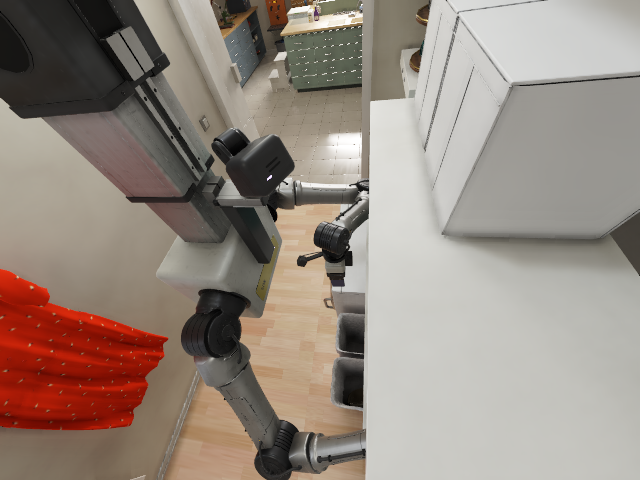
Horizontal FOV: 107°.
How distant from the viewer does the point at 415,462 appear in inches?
13.84

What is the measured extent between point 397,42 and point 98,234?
1884mm

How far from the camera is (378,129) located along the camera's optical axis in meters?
0.87

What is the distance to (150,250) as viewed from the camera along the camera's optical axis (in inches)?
51.79

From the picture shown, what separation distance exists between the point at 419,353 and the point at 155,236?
4.798ft

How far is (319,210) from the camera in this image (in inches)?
100.65

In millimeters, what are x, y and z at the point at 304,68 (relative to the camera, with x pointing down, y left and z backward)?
(-2877, 260, -3957)

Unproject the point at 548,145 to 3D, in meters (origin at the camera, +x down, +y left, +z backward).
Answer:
(-0.146, -0.353, -0.364)

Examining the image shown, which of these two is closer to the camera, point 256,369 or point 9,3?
point 9,3

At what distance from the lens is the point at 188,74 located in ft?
5.12

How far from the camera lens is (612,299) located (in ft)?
1.45

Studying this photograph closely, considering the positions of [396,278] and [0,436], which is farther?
[0,436]

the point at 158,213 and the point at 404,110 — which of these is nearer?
the point at 158,213

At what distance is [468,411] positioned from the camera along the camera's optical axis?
0.38 m

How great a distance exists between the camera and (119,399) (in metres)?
1.10

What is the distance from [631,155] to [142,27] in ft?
2.44

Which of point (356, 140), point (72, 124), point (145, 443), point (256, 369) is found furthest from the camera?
point (356, 140)

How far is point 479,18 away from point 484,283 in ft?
1.71

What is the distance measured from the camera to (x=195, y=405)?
5.376 ft

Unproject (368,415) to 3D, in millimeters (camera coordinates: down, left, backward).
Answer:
(291, -80, -391)

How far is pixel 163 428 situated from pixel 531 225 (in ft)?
6.75

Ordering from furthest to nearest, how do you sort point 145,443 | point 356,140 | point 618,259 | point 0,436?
point 356,140, point 145,443, point 0,436, point 618,259

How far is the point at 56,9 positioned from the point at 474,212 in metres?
0.67
